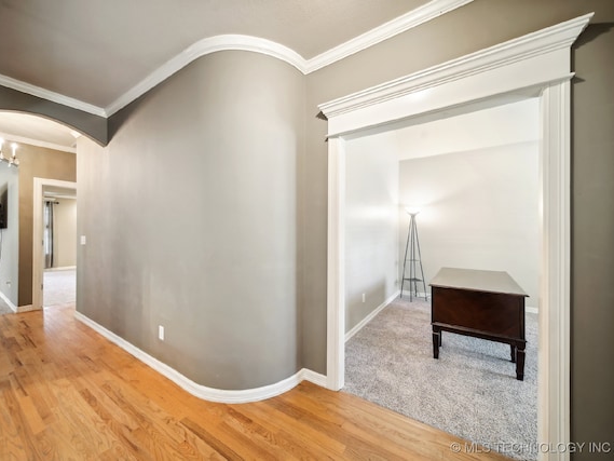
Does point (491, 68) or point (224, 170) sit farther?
point (224, 170)

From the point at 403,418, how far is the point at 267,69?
8.89 ft

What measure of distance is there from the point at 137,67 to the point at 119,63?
0.44 feet

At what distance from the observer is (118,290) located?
9.12 feet

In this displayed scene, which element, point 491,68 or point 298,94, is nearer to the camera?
point 491,68

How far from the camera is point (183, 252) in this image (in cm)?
207

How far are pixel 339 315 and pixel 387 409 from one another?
71cm

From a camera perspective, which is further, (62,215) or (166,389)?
(62,215)

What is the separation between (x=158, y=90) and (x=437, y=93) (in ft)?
7.82

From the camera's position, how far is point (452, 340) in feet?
9.85

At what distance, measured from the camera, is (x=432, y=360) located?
2.55m

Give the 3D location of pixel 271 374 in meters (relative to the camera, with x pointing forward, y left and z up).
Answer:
(1.96, 0.28, -1.12)

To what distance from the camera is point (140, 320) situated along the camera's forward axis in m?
2.49

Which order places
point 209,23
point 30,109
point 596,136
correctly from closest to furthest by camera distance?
point 596,136 → point 209,23 → point 30,109

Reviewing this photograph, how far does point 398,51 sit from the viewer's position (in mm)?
1737

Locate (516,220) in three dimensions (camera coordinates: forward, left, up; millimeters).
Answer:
(4264, -3468, 162)

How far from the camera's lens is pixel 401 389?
2.07 meters

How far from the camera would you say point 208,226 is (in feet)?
6.28

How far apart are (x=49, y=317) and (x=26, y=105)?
9.54ft

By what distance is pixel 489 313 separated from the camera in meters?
2.24

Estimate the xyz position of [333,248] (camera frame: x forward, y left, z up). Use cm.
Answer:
(201, -21, -15)

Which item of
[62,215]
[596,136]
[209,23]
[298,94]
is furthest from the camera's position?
[62,215]

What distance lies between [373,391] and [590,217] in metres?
1.77
